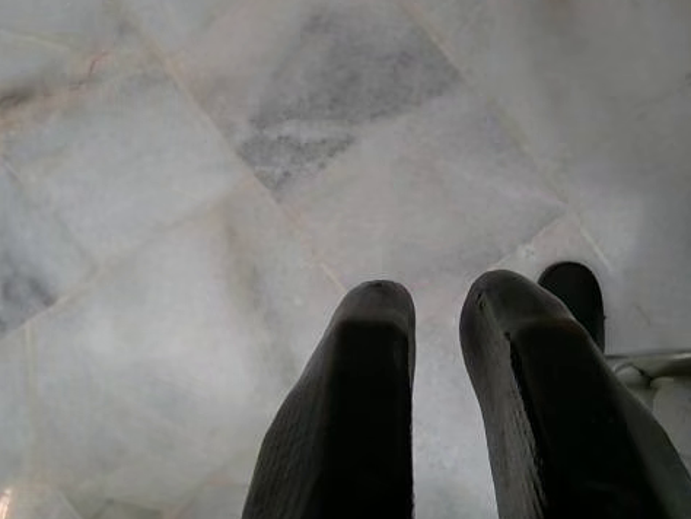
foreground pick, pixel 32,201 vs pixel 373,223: pixel 373,223
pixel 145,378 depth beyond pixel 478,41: 5.5 in
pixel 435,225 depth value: 26.6 in
